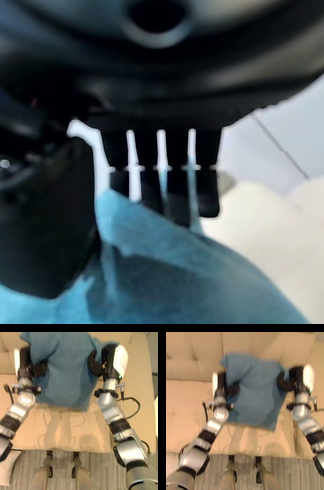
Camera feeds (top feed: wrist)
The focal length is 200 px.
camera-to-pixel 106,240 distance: 0.08 metres
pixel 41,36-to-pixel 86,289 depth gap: 0.02 metres
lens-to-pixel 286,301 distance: 0.08 metres
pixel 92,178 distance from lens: 0.07 metres
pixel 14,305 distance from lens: 0.07 metres
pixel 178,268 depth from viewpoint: 0.07 metres
